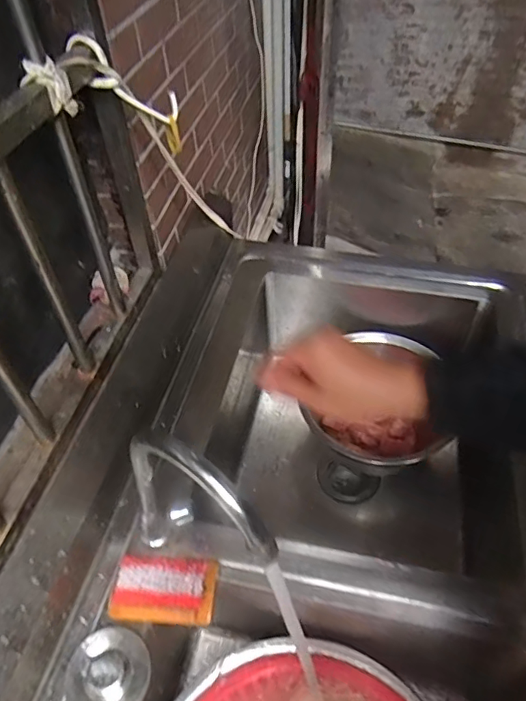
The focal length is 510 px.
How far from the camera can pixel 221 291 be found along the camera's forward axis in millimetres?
920

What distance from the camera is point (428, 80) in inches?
88.26

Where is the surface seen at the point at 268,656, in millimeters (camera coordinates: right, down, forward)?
(7, 393, 657)

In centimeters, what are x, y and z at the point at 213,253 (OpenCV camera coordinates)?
(-9.0, -17.7, 93.0)

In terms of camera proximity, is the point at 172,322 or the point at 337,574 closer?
the point at 337,574

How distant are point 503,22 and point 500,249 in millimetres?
884

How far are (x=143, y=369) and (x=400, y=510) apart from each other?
518 millimetres

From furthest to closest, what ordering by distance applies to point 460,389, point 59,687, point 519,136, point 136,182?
1. point 519,136
2. point 136,182
3. point 59,687
4. point 460,389

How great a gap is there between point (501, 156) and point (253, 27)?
70.01 inches

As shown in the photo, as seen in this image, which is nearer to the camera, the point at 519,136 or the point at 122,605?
the point at 122,605

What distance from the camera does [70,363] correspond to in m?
0.69

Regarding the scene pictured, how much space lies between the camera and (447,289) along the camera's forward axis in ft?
2.96

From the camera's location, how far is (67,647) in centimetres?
53.7

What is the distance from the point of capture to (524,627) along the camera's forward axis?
0.54m

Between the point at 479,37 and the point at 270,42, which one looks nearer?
the point at 270,42

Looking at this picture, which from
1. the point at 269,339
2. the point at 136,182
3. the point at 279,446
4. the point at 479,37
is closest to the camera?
the point at 136,182

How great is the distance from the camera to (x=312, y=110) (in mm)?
922

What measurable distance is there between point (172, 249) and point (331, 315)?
1.126 ft

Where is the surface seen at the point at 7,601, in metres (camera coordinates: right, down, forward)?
(-0.237, 0.233, 0.474)

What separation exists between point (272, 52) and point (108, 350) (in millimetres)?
902

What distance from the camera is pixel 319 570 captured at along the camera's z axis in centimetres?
59.3

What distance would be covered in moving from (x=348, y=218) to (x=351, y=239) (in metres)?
0.09

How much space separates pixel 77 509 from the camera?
55.3cm
